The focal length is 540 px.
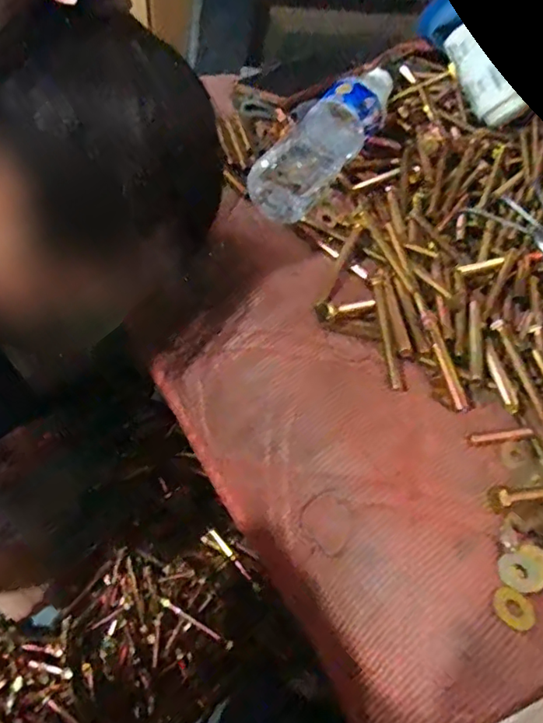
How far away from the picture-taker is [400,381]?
0.407 m

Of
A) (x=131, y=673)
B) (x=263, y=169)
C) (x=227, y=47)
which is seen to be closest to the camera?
(x=263, y=169)

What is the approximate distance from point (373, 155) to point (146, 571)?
1.906ft

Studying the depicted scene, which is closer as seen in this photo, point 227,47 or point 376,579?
point 376,579

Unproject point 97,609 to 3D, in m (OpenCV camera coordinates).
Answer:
(-0.222, 0.316, 0.696)

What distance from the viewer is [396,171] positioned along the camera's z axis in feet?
1.897

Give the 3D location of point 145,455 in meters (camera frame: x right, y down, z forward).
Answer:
(-0.188, 0.140, 0.814)

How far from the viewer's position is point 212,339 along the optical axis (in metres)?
0.450

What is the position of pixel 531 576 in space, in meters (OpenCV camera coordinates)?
(0.158, 0.131, 0.332)

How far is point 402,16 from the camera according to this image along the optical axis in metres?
0.786

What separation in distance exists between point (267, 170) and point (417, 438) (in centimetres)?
27.7

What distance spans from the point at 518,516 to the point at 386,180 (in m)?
0.363

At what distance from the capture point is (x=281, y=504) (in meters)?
0.384

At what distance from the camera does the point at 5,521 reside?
27.55 inches

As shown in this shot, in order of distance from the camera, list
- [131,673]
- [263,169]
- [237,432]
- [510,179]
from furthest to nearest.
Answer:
[131,673] > [510,179] > [263,169] > [237,432]

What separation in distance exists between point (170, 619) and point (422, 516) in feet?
1.554

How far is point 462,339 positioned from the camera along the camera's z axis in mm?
442

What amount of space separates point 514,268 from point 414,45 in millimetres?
368

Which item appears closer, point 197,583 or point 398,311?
point 398,311

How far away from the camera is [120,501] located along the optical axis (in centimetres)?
79.6

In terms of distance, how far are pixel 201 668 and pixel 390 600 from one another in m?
0.433

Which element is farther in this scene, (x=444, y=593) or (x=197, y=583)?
(x=197, y=583)

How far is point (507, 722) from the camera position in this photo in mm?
276
